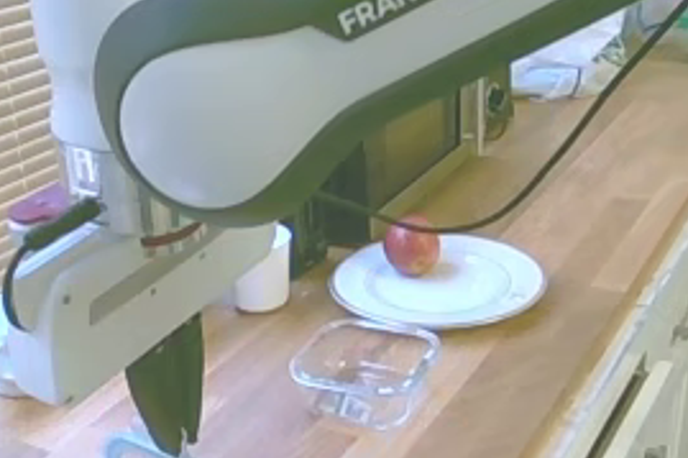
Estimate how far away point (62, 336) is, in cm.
50.5
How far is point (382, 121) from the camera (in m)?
0.37
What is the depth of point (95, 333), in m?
0.53
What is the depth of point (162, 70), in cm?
37.1
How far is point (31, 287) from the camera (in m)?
0.50
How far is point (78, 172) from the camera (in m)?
0.51
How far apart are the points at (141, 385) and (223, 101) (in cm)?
28.7
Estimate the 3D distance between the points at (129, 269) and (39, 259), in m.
0.06
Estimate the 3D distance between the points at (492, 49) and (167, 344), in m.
0.31
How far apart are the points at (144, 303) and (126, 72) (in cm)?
19.7
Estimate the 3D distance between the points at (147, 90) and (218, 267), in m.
0.24
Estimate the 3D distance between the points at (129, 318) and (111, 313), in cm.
1.6
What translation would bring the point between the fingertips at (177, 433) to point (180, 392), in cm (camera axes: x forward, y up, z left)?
-3.2, 2.9, -0.6
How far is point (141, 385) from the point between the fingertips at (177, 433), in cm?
5.3
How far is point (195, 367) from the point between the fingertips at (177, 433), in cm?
5.3
